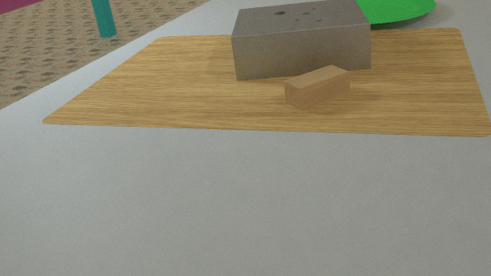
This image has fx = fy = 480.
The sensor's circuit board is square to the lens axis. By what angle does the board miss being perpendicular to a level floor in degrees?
29
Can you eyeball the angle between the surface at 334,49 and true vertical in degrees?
0
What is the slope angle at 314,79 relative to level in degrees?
1
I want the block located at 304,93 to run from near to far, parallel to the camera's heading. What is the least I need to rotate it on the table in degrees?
65
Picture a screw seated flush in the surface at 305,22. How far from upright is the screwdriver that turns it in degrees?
0
